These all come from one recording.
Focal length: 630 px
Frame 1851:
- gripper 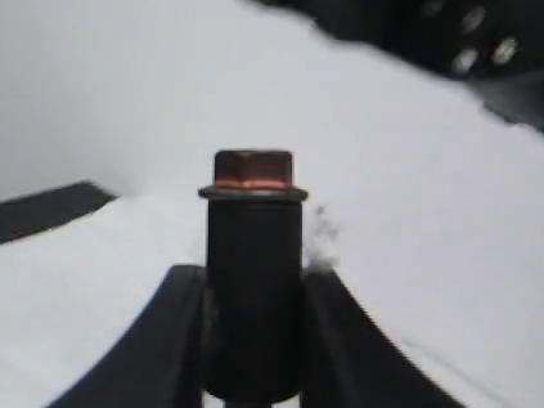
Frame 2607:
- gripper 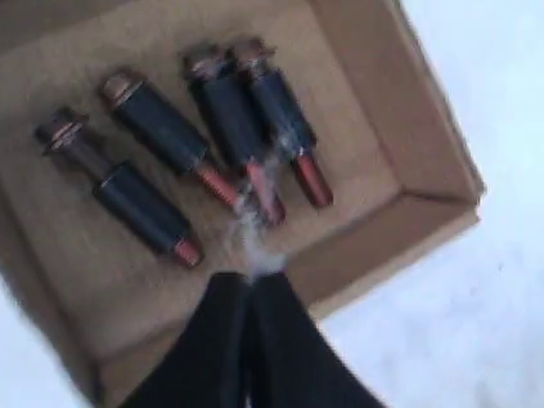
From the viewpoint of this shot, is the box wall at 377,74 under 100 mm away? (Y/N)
N

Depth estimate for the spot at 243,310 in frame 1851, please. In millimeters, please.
108

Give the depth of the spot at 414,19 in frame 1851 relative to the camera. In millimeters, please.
196

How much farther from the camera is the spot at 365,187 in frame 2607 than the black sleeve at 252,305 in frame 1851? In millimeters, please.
164

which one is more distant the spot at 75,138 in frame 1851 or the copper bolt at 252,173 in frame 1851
spot at 75,138 in frame 1851

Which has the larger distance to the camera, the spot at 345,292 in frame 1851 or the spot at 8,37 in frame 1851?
spot at 8,37 in frame 1851

